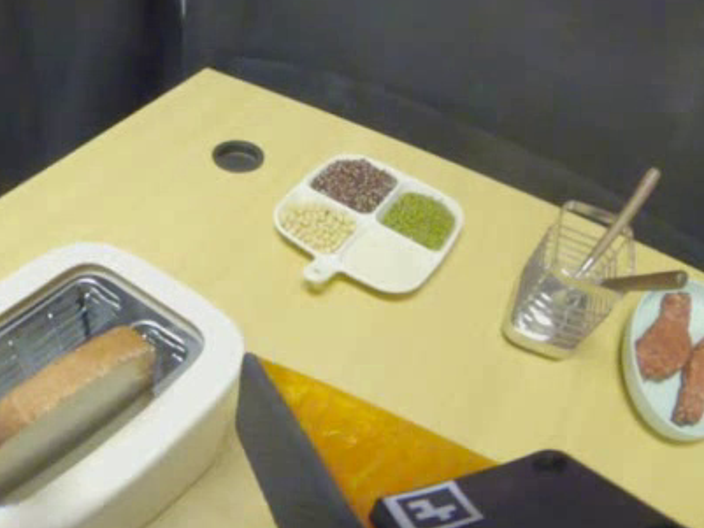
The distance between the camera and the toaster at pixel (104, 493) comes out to 18.2 cm.
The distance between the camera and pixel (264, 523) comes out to 34.9 cm.
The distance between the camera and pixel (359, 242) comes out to 51.8 cm.
